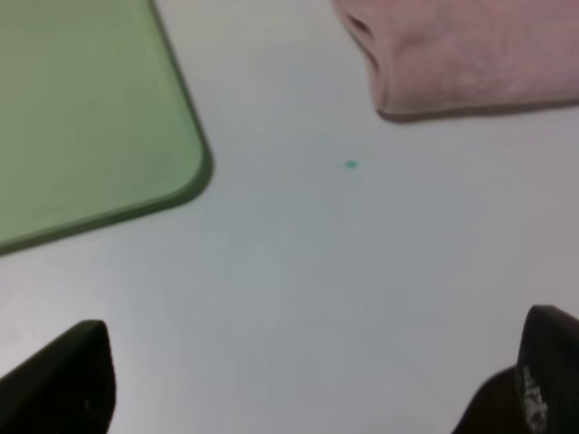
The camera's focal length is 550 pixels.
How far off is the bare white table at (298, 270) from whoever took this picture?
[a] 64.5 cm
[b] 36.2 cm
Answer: b
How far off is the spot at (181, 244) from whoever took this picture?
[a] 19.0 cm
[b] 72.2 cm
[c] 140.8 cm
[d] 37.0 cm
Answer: d
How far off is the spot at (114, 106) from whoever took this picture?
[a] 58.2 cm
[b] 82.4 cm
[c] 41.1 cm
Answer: c
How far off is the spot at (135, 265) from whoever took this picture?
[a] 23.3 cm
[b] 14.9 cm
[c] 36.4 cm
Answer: c
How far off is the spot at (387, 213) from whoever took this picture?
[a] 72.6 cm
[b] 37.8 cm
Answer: b
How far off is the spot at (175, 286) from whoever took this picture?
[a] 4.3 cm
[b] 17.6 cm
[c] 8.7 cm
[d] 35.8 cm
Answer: d
